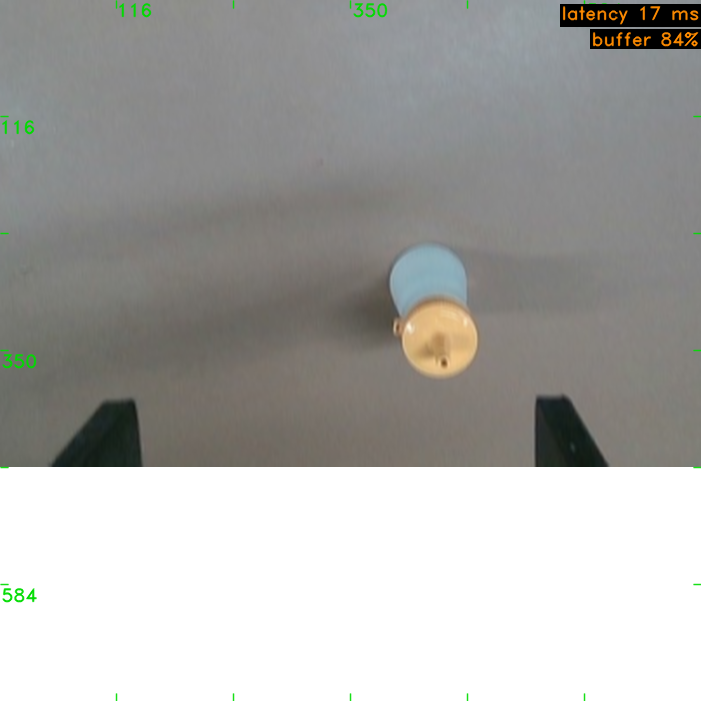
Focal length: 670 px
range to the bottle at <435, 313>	468 mm
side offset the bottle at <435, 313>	right 49 mm
